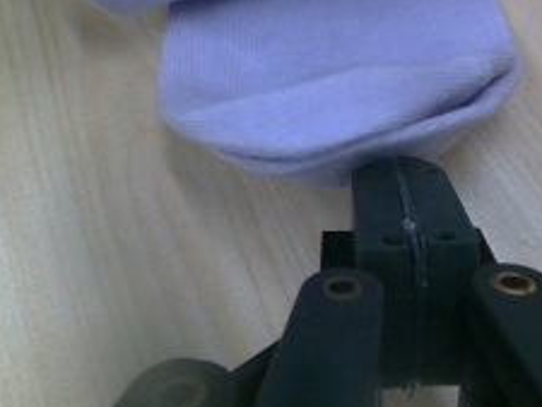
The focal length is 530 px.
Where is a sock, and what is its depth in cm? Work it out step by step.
Position in the image: (340, 59)
Opposite edges: (161, 112), (499, 13)
Size in pixels = √((499 − 161)² + (112 − 13)²) = 352 px
Actual size ≈ 7.2 cm
Distance from the camera = focal length × actual size ÷ size in pixels = 530 × 7.2 ÷ 352 = 10.8 cm
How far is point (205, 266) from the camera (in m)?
0.117
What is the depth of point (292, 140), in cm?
9.2
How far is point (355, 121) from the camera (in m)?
0.093
